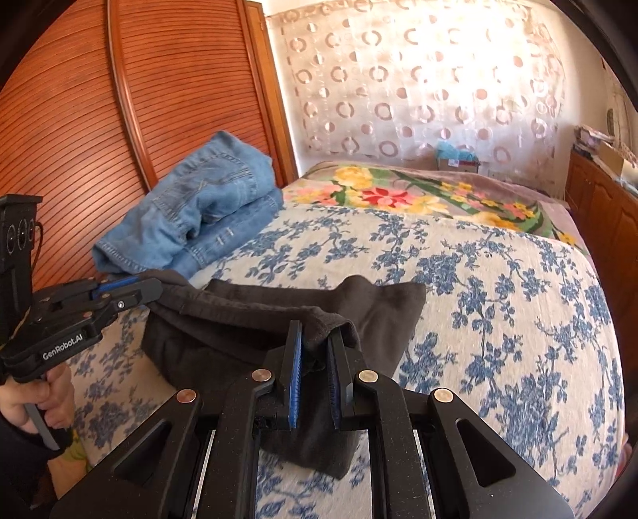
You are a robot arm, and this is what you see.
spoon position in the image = Spoon not visible.
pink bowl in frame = No.
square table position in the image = Not visible.
the spot at pixel (237, 283) or the spot at pixel (371, 205) farther away = The spot at pixel (371, 205).
farther from viewpoint the blue-flowered bedspread at (498, 288) vs the spot at pixel (409, 372) = The blue-flowered bedspread at (498, 288).
lens-to-spot at pixel (202, 169) distance = 0.308 m.
camera proximity the bright flowered blanket at (398, 191) vs the spot at pixel (211, 283) = The spot at pixel (211, 283).
